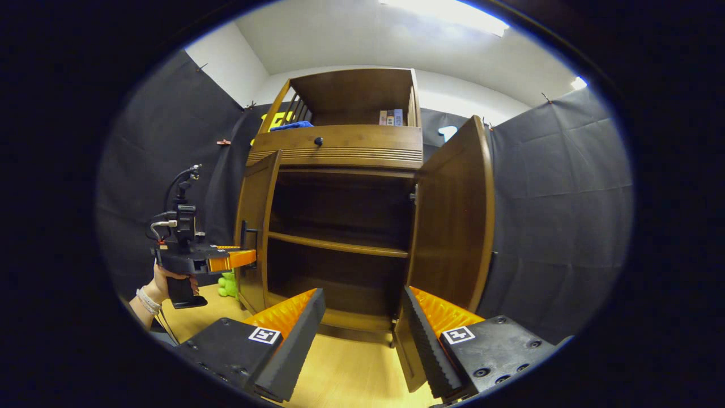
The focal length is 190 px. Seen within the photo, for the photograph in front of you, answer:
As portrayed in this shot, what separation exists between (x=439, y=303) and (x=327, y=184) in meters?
0.622

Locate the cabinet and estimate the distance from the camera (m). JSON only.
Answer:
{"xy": [339, 147], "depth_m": 0.476}

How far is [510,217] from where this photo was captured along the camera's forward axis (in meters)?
0.789

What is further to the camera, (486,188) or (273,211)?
(273,211)

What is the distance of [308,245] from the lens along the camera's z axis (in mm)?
454

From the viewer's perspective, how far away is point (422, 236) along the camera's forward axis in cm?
35.7

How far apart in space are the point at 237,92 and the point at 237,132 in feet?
3.207

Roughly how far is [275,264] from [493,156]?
4.909 feet

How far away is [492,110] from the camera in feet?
3.996

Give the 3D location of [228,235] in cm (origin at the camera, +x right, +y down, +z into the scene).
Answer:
(-85.3, 19.5, 90.7)

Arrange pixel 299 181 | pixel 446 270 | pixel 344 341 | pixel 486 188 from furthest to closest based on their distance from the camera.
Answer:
1. pixel 299 181
2. pixel 344 341
3. pixel 446 270
4. pixel 486 188

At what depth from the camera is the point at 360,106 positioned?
885 mm

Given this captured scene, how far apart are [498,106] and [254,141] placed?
2.189m

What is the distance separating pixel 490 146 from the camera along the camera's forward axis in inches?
39.26

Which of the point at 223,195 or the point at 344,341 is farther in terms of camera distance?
the point at 223,195

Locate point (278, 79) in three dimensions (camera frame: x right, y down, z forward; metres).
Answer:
(-1.096, -1.886, 1.589)

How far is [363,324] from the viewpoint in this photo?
18.14 inches

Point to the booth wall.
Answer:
(561, 216)

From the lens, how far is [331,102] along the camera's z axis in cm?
85.1
